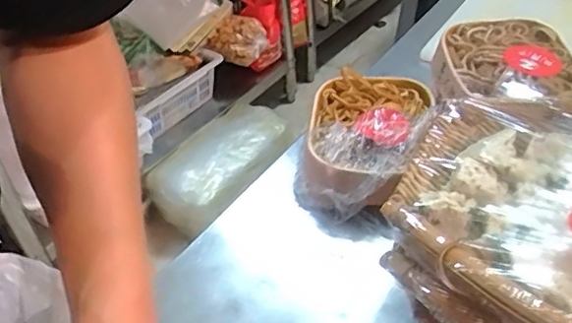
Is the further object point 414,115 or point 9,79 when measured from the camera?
point 414,115

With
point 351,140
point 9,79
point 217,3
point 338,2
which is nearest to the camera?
point 9,79

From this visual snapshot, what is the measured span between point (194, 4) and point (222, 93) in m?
0.29

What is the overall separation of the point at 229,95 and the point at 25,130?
58.78 inches

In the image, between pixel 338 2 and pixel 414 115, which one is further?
pixel 338 2

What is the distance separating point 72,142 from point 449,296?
0.734 ft

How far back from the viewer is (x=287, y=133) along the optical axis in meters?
1.73

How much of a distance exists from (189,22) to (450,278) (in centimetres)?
144.1

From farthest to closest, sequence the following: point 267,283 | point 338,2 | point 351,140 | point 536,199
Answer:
point 338,2 → point 267,283 → point 351,140 → point 536,199

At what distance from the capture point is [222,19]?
65.76 inches

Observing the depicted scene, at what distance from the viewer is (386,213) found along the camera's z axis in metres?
0.34

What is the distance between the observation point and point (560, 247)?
1.005ft

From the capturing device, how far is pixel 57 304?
338 millimetres

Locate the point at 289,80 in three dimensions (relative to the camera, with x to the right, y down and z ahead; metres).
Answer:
(0.013, -0.299, 2.040)

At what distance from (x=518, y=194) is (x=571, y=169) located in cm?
4.7

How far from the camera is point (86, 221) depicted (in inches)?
9.81

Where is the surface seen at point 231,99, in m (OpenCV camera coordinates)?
(-0.175, -0.197, 1.779)

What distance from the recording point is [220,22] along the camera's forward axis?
5.500 feet

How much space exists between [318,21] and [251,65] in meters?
0.44

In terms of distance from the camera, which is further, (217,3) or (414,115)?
(217,3)

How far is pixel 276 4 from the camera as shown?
6.014ft

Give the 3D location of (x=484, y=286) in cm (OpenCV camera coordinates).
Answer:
(10.4, 6.5, 29.1)

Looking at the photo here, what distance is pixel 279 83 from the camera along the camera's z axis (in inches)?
81.11
